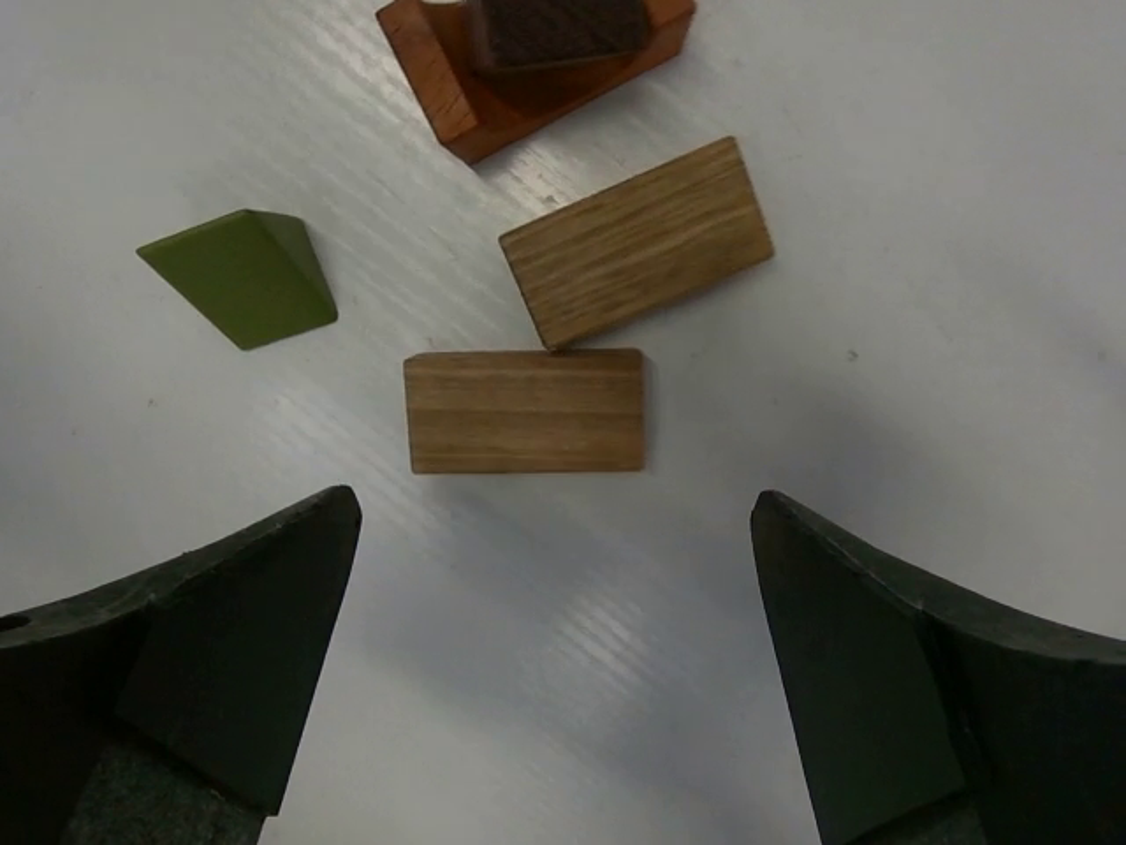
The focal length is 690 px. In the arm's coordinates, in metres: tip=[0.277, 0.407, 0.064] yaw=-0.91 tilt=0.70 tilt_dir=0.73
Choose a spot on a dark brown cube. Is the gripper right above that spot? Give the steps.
Dark brown cube: at (518, 34)
Going straight down, the gripper lands at: (562, 474)
Offset right in the picture ≈ -0.005 m
Offset up in the picture ≈ 0.091 m
Picture right, in the arm's axes = (cos(yaw), sin(yaw)) = (cos(-0.91), sin(-0.91)) = (0.614, -0.790)
Picture up, in the arm's axes = (-sin(yaw), cos(yaw)) = (0.790, 0.614)
Move = offset right × picture right + offset up × picture up = -0.005 × (0.614, -0.790) + 0.091 × (0.790, 0.614) = (0.069, 0.060) m
New position = tip + move = (0.277, 0.407) + (0.069, 0.060) = (0.346, 0.467) m
Distance to move = √(0.069² + 0.060²) = 0.091 m
Lined up (within 0.02 m)? 0.091 ≥ 0.02, so no
